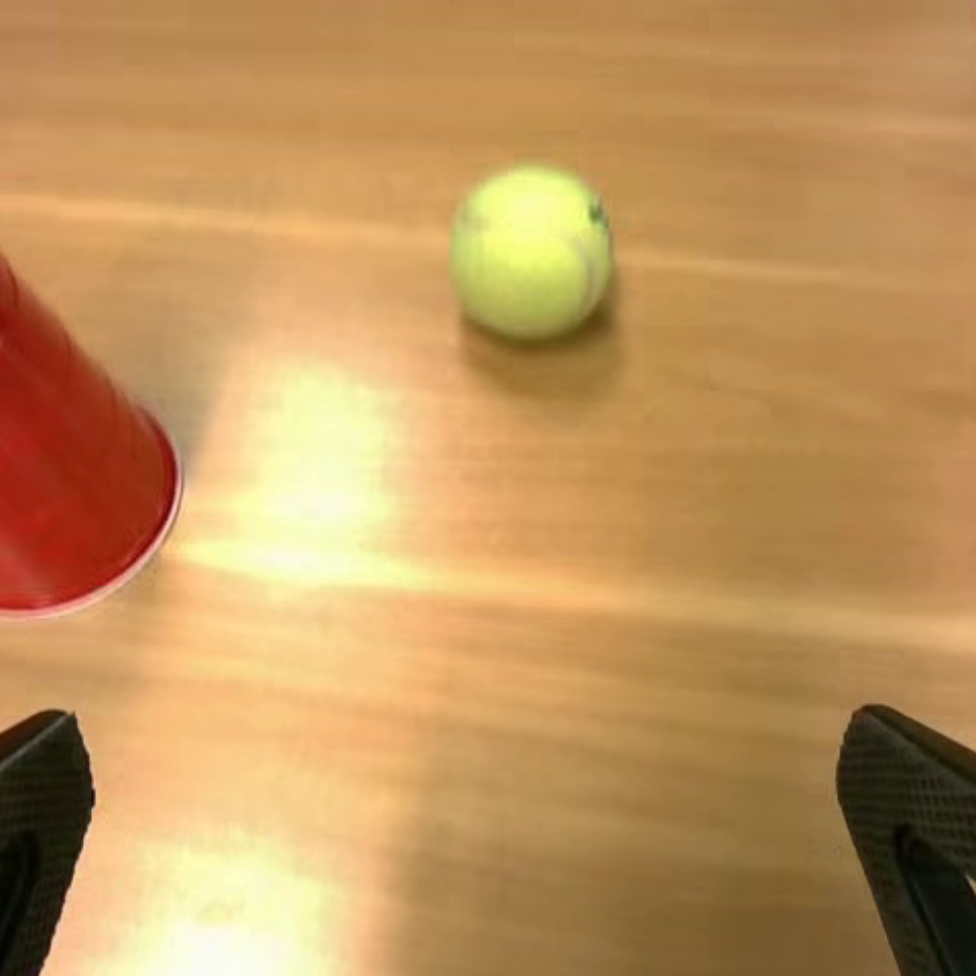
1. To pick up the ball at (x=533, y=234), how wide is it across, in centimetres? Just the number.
5.9
